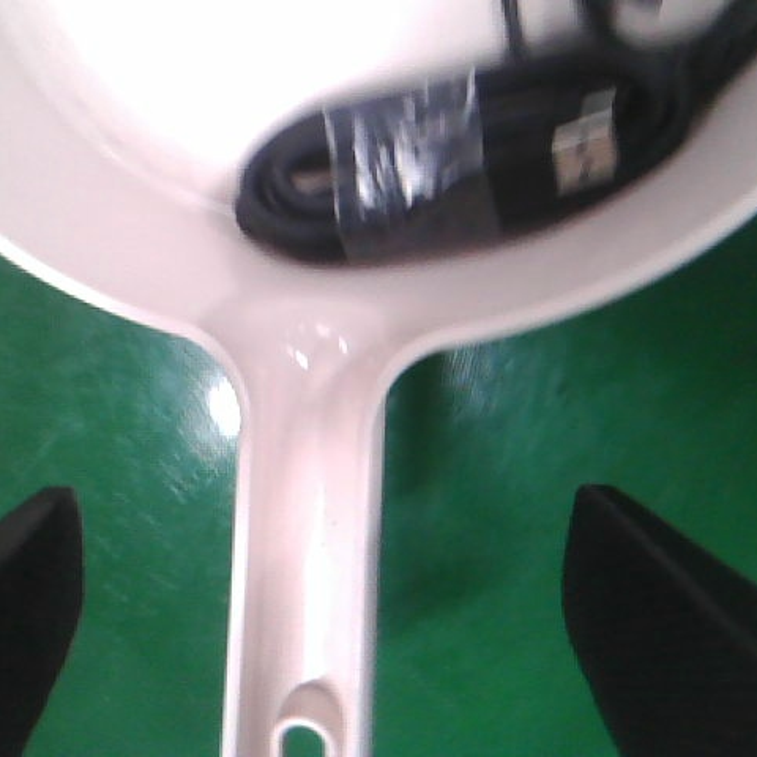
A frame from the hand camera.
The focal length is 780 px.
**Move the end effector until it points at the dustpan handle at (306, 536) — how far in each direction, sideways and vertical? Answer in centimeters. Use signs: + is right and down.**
(-0.5, 2.3)

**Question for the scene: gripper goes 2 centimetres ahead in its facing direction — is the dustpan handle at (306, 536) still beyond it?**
yes

